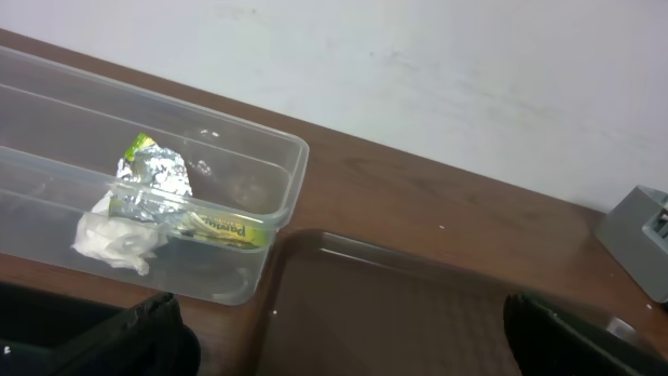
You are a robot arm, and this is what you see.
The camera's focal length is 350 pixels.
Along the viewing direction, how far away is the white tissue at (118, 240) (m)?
0.257 m from the camera.
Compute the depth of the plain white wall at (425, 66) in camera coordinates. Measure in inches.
About 21.6 in.
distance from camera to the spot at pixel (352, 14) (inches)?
It's 20.3 in away.
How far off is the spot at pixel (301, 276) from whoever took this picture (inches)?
Close to 12.3 in.
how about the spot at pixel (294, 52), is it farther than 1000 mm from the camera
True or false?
false
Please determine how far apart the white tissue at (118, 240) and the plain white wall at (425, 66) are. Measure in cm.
47.8 cm
